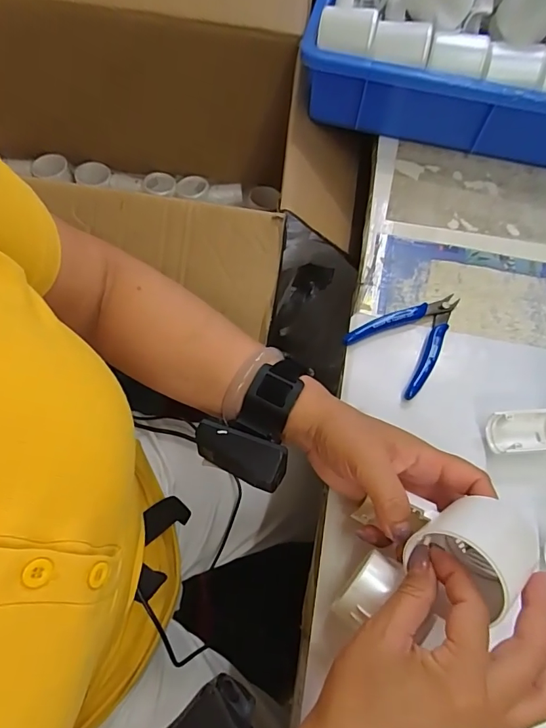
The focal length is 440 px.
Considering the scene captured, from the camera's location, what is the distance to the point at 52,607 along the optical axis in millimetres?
185

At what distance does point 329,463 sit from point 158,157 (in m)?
0.70

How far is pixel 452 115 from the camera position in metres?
0.53

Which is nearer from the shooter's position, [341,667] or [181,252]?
[341,667]

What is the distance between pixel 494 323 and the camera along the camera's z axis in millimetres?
436

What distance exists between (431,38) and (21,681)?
2.086 feet

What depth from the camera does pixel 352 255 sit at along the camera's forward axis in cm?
53.4

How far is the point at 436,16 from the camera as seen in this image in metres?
0.51

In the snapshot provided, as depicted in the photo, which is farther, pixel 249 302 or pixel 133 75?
pixel 133 75

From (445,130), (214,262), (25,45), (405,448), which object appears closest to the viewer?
(405,448)

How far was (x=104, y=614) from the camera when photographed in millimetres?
212

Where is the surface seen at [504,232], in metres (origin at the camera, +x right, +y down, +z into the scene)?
(0.248, -0.135, 0.498)

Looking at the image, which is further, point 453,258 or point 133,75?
point 133,75

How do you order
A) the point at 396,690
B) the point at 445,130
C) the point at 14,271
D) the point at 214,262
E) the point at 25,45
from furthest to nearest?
the point at 25,45
the point at 445,130
the point at 214,262
the point at 14,271
the point at 396,690

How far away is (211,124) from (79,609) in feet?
2.44

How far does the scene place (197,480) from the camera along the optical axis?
1.674 ft

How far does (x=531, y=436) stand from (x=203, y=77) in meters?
0.66

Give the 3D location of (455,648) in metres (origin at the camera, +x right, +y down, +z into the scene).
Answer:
(0.089, 0.139, 0.199)

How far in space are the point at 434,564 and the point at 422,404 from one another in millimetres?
166

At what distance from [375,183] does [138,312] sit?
33.3cm

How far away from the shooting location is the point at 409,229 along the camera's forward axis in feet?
1.62

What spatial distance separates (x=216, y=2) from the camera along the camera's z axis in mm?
757

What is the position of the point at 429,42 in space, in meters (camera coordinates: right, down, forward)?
(0.164, -0.328, 0.512)
